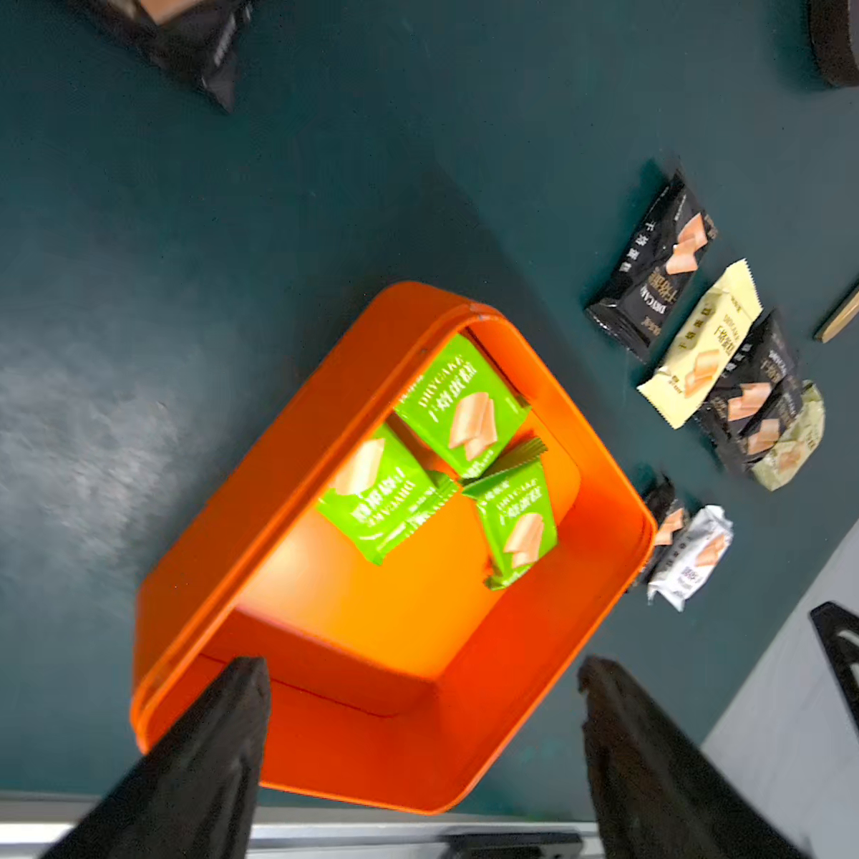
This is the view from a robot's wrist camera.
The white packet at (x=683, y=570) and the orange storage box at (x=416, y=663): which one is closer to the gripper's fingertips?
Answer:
orange storage box
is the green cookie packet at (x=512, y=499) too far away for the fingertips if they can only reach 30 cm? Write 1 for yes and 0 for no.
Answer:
0
